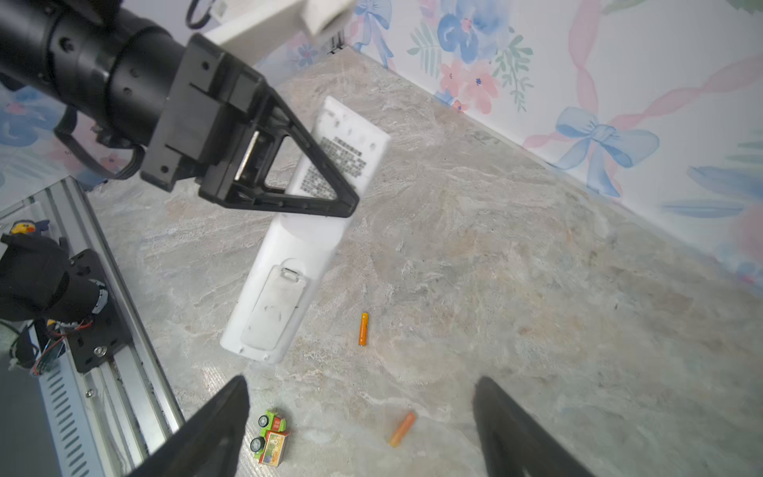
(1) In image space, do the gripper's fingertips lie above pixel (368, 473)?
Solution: yes
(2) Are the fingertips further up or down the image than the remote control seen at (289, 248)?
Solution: down
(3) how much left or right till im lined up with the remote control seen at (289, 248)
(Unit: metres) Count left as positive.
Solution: +0.047
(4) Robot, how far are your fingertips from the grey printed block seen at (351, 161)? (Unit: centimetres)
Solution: 12.6
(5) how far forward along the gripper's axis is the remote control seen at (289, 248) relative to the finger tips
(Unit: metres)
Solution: 0.098
